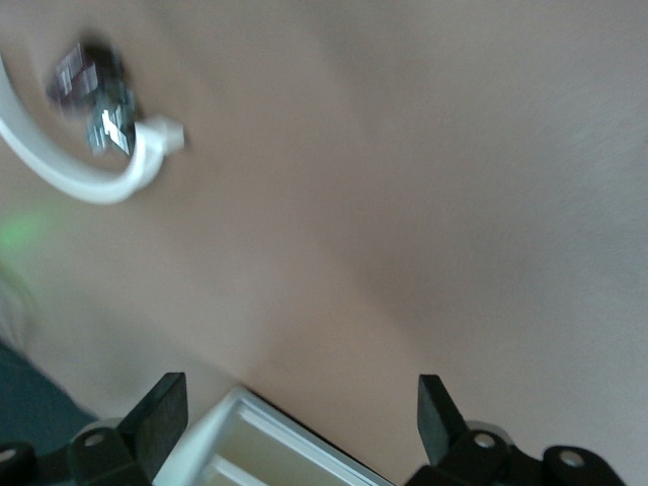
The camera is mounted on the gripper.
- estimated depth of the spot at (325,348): 39.9 cm
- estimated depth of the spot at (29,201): 41.4 cm
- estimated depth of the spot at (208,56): 26.1 cm
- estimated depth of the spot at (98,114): 29.7 cm
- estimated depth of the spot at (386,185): 27.5 cm
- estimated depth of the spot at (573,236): 25.4 cm
